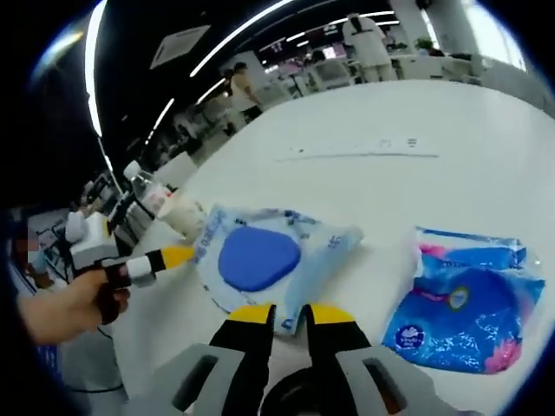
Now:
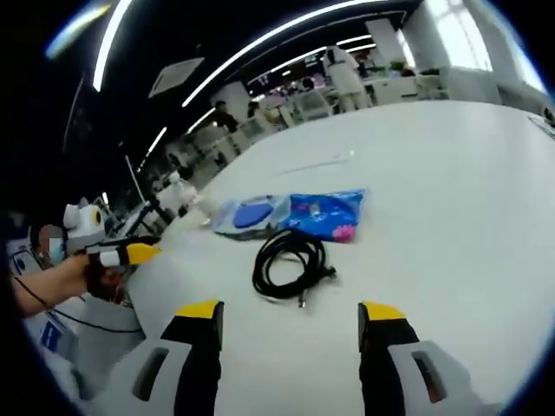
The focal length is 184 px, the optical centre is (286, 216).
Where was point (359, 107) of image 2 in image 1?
[384, 79]
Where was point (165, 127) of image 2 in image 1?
[172, 99]
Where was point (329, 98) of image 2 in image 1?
[350, 68]
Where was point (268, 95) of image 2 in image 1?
[282, 65]
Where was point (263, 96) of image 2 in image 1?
[276, 66]
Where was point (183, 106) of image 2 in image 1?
[190, 76]
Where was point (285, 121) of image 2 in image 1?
[300, 91]
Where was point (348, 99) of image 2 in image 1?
[371, 71]
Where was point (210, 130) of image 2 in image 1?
[220, 100]
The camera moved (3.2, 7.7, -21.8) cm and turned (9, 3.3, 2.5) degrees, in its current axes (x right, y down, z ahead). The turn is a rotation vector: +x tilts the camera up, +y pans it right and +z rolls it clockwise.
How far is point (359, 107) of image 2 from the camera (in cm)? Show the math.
Match in image 1: (384, 79)
Lens distortion: too large to triangulate
Estimated depth ~ 218.7 cm
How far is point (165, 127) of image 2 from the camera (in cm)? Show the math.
Match in image 1: (172, 99)
Lens distortion: too large to triangulate
Estimated depth ~ 377.1 cm
